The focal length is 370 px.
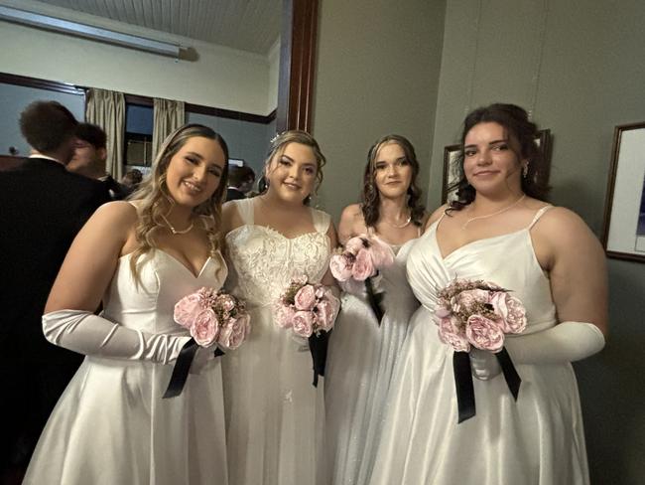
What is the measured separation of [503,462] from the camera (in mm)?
1189

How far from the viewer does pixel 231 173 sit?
322 centimetres

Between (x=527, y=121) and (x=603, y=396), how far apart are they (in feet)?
4.33

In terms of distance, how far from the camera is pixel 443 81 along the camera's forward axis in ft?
8.80

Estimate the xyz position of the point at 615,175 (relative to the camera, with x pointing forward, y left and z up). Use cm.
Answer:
(164, -129, 29)

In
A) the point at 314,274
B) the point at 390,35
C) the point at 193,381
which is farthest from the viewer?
the point at 390,35

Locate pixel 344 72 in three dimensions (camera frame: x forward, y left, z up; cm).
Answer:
(245, -15, 112)

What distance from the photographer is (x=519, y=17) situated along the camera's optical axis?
6.97 feet

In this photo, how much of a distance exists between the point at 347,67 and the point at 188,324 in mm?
1971

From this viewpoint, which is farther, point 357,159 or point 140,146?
point 140,146

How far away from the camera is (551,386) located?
50.4 inches

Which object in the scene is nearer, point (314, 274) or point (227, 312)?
point (227, 312)

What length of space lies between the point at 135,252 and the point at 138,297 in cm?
16

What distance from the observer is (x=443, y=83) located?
2686 mm

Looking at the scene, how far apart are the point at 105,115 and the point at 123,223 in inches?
184

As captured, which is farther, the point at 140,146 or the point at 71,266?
the point at 140,146

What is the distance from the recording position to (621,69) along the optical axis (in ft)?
5.37

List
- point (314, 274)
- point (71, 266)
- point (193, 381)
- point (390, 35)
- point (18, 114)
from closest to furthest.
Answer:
1. point (71, 266)
2. point (193, 381)
3. point (314, 274)
4. point (390, 35)
5. point (18, 114)

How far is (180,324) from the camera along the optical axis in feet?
4.39

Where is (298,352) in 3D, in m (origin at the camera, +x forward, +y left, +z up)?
(1.64, 0.11, -0.48)

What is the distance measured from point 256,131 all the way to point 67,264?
5.00 metres

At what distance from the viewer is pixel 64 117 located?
5.27 ft

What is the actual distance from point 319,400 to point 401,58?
7.44 feet
